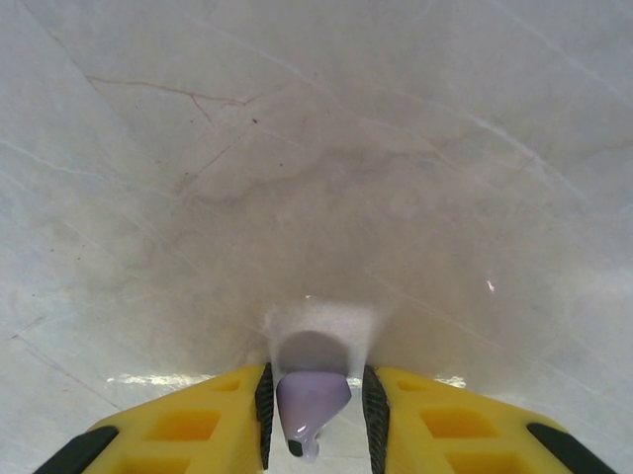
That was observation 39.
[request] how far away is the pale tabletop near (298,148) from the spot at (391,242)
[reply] 25 millimeters
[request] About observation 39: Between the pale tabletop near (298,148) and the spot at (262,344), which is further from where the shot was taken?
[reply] The spot at (262,344)
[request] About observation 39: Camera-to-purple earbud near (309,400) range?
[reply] 85 millimeters
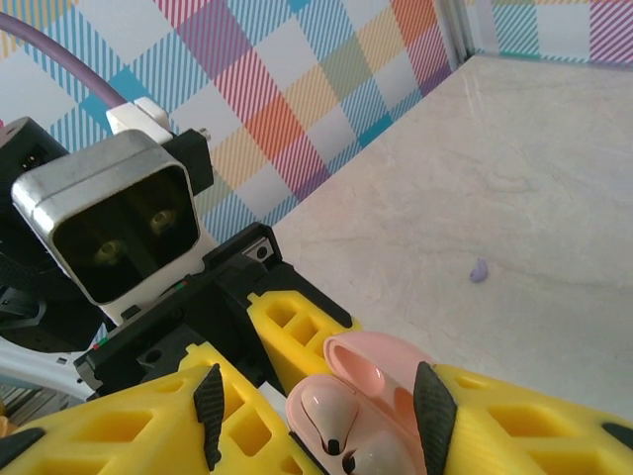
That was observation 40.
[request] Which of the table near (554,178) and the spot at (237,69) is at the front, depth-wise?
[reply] The table near (554,178)
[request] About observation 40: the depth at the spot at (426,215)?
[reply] 557 millimeters
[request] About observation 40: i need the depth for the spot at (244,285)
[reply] 149 millimeters
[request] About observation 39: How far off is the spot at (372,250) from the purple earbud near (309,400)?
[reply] 37 millimeters
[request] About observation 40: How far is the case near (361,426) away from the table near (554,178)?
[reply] 502 millimeters
